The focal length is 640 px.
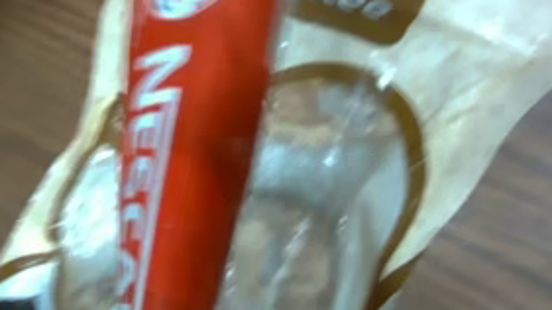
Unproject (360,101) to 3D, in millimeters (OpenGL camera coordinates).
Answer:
(24, 16, -197)

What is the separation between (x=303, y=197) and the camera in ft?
0.671

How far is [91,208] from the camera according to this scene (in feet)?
0.744

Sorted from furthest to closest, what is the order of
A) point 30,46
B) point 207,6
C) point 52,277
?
point 30,46, point 52,277, point 207,6

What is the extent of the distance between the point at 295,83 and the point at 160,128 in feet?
0.398

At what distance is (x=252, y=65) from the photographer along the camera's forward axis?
0.085 m

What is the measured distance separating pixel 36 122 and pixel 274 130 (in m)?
0.109

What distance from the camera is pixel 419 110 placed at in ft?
0.652

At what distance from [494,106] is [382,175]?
0.037 m

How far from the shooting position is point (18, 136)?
25.5 cm

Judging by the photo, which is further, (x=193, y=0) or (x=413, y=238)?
(x=413, y=238)

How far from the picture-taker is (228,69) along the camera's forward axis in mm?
84

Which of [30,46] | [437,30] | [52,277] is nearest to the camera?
[437,30]

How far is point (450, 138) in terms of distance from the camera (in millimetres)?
202

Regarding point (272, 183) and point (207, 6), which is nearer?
point (207, 6)

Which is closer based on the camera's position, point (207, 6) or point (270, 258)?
point (207, 6)

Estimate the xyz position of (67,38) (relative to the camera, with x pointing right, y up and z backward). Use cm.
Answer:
(-8.4, 4.8, -25.1)

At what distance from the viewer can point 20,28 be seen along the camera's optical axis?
0.257m

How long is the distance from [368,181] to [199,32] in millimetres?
126

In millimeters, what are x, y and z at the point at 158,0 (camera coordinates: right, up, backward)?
(-16, 21, -88)

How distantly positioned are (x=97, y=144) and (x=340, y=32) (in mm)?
97

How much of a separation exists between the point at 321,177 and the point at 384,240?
0.091 feet

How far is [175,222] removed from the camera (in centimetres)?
7.9
